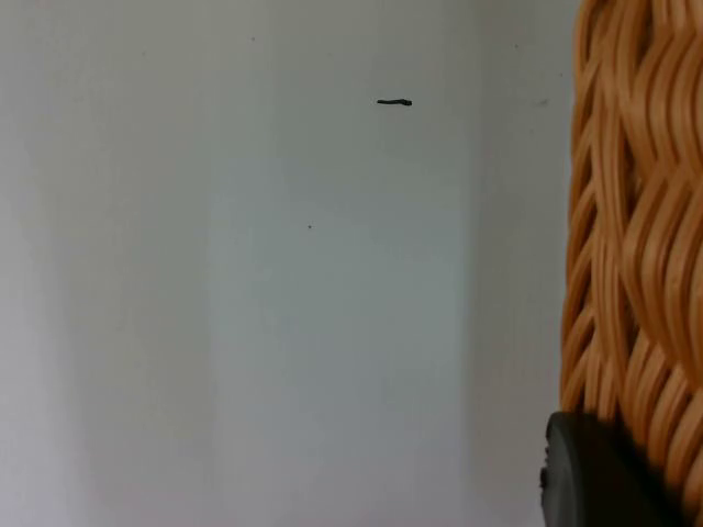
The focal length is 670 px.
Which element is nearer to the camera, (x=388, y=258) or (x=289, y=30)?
(x=289, y=30)

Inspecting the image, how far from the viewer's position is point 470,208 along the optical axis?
0.28 meters

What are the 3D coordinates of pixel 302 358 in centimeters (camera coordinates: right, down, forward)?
(-2.1, 3.3, 26.7)

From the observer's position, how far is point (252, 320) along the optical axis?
0.25m

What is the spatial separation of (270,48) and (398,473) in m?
0.18

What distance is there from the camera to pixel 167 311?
24.0 cm

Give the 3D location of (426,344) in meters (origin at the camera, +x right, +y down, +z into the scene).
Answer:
(0.030, 0.029, 0.289)

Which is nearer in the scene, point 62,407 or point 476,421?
point 62,407

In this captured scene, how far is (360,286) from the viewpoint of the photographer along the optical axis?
0.27 metres

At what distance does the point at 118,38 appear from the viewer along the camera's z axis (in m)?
0.21

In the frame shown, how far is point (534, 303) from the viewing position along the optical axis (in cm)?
30.7

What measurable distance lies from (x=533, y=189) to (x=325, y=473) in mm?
150

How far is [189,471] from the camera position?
0.853ft

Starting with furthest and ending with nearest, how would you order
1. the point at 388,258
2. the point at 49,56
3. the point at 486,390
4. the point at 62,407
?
the point at 486,390
the point at 388,258
the point at 62,407
the point at 49,56

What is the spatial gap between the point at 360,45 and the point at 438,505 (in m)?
0.20

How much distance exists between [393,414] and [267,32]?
16.2 cm

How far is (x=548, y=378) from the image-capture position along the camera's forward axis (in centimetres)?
32.1

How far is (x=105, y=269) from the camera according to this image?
0.23m

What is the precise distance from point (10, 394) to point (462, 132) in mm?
190

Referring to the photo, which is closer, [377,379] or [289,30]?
[289,30]

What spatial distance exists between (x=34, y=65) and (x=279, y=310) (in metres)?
0.12

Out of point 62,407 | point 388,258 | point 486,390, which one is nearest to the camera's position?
point 62,407

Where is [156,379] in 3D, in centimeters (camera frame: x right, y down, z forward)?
(-7.2, 3.8, 24.6)
